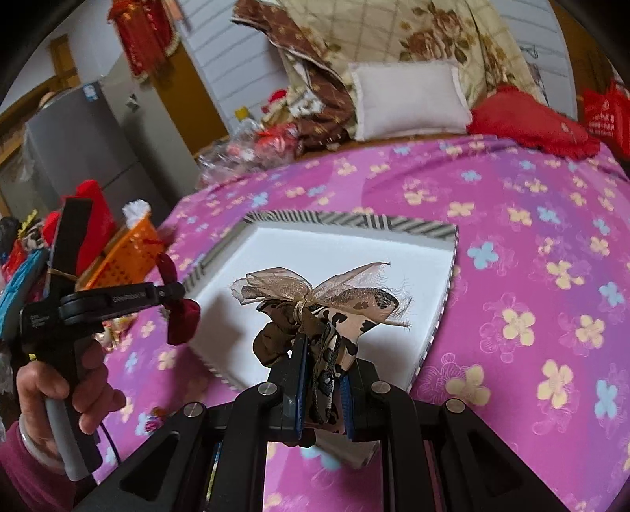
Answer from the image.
Input: Which one is closer up, the spot at pixel (x=434, y=344) or the spot at pixel (x=354, y=294)?
Output: the spot at pixel (x=354, y=294)
Input: I'd like the distance from the camera to the leopard-print bow @ (x=336, y=304).
Output: 110 millimeters
Input: So how far away from us is the spot at pixel (x=154, y=335) in this picture?
Output: 332 millimeters
Input: What's the range from the camera to the spot at pixel (x=475, y=252)?
Output: 228 millimeters
Input: The spot at pixel (x=212, y=97) — depth?
Output: 908 millimeters
